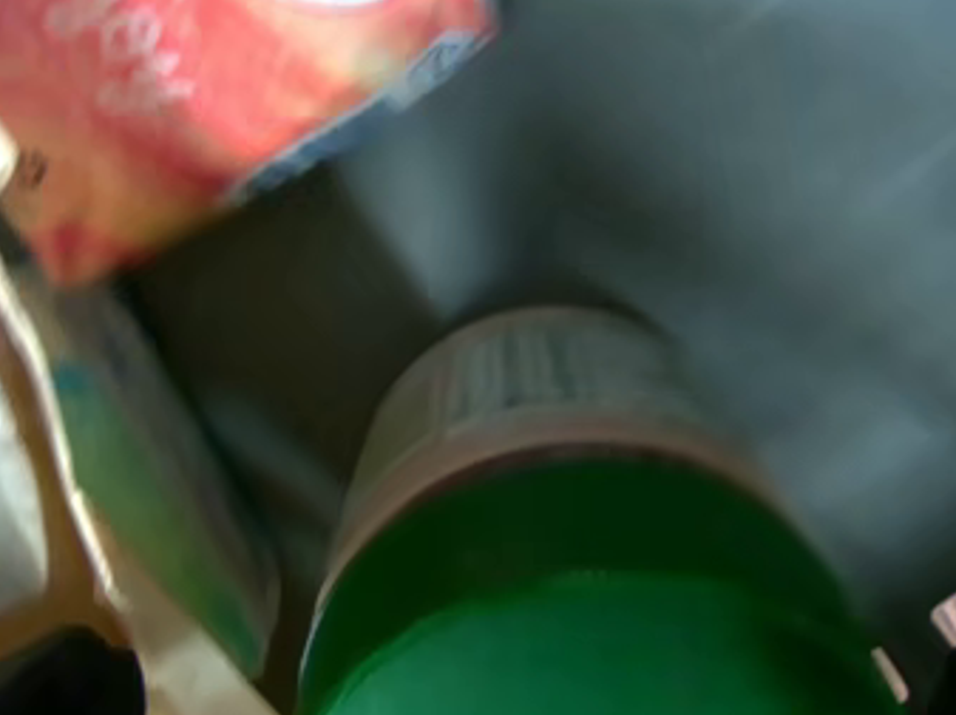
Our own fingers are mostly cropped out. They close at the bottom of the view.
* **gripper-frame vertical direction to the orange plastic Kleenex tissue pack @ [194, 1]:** up
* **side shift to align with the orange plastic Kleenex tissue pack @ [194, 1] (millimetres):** left: 40
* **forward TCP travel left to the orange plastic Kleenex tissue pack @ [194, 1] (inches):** 2
